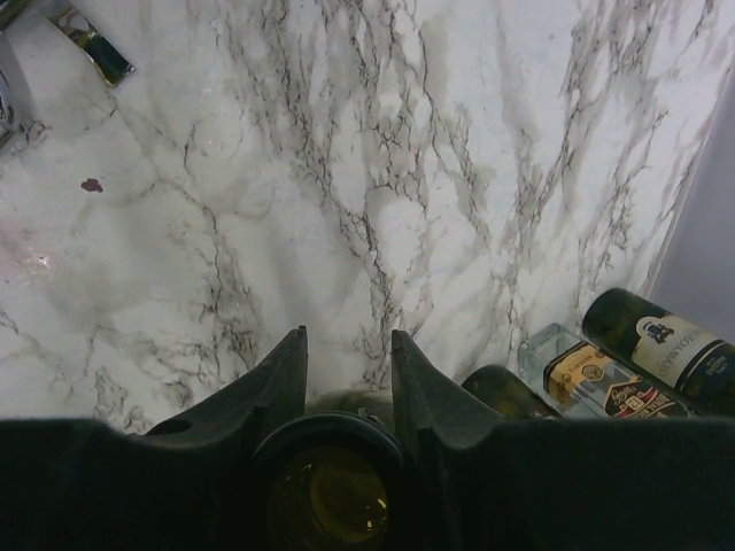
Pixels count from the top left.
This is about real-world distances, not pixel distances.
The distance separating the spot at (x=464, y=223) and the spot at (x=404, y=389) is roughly 30 centimetres.
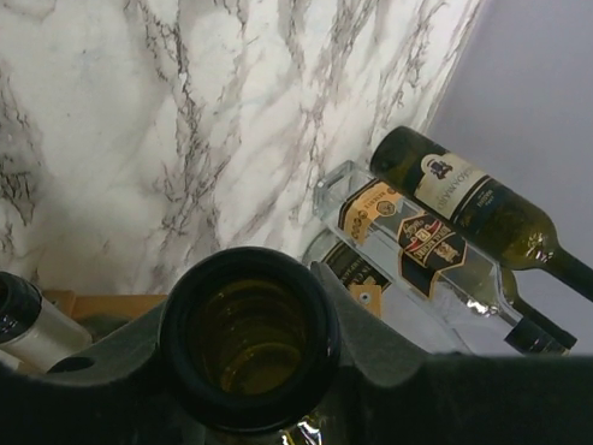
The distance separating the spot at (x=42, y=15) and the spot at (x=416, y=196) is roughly 42 centimetres.
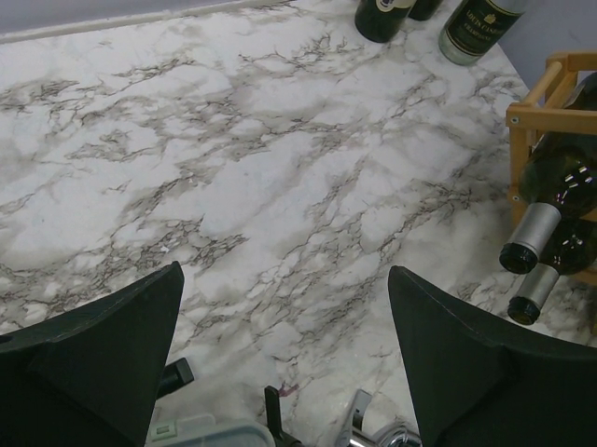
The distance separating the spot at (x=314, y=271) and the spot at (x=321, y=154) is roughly 16 centimetres.
